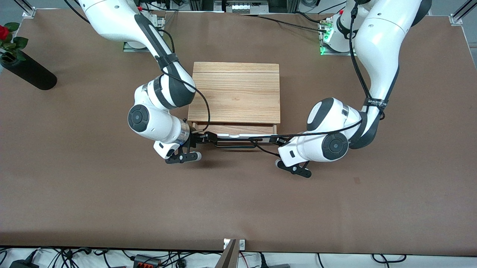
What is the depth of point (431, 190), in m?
1.028
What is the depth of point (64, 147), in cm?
110.0
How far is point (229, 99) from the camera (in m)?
0.935
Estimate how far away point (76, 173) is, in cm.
105.6
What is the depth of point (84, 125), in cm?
112.8
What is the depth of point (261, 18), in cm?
131.2
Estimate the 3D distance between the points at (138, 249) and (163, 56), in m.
0.764
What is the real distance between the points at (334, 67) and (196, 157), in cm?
86.9
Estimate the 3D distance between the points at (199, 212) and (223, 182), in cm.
15.5
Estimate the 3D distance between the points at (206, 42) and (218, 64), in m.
0.362
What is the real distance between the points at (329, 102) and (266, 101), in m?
0.329
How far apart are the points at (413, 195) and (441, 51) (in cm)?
79.4
